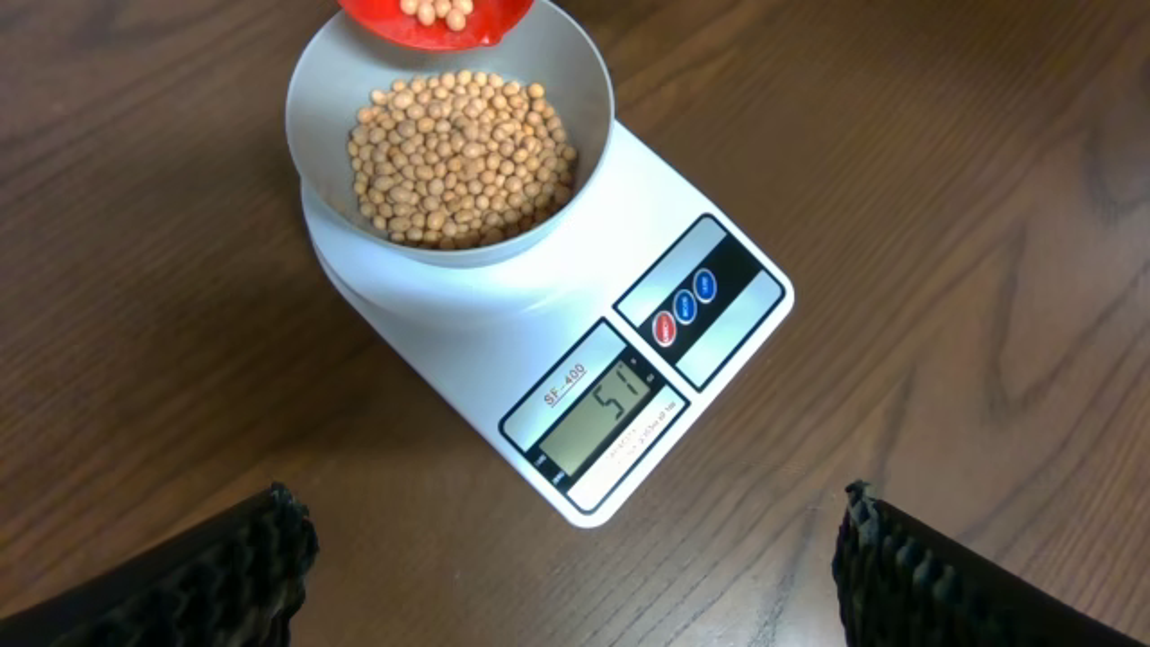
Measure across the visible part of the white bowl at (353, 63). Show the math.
Real size ≈ 11.7 cm
Opposite edges: (289, 147), (612, 127)
Size in pixels = √((612 - 289)² + (147 - 127)²) = 324 px
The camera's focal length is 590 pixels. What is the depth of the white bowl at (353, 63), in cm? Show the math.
Depth = focal length · real size / size in pixels = 590 · 11.7 / 324 = 21.3 cm
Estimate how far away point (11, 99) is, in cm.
29.2
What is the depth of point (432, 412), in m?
0.265
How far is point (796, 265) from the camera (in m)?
0.300
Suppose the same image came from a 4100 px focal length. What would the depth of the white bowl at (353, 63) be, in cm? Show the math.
Depth = focal length · real size / size in pixels = 4100 · 11.7 / 324 = 148.1 cm
